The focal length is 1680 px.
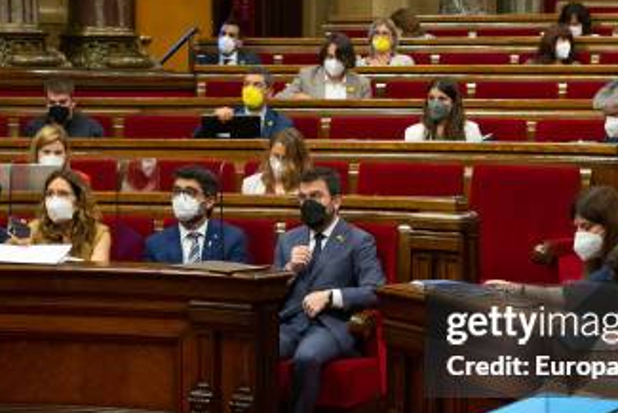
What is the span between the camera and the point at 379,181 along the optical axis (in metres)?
7.20

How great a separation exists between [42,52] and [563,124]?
4.05 metres

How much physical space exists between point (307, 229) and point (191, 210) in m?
0.42

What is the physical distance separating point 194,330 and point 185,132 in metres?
3.97

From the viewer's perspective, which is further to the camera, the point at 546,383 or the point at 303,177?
the point at 303,177

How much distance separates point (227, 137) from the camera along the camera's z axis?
25.9ft

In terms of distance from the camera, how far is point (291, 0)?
1577cm

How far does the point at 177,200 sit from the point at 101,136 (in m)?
2.74

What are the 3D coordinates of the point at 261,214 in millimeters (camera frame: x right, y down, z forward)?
(-175, 28, 6200)

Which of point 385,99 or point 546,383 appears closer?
point 546,383

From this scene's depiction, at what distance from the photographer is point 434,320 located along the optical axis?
279cm

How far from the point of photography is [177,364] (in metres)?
5.30

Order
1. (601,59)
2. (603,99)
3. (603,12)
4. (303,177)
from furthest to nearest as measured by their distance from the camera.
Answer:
1. (603,12)
2. (601,59)
3. (603,99)
4. (303,177)

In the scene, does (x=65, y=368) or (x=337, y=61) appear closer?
(x=65, y=368)

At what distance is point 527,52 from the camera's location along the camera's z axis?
11.7m

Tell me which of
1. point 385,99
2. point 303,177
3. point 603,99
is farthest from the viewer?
point 385,99

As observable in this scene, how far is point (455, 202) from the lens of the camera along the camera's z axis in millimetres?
5950

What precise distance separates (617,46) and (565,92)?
167cm

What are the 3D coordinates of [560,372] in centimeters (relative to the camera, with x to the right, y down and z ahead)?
(39, 26, 259)

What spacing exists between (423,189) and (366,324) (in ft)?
5.33

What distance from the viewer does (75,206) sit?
5.97 metres

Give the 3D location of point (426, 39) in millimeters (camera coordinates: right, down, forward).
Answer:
(834, -1184, 11889)

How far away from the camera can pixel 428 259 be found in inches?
234
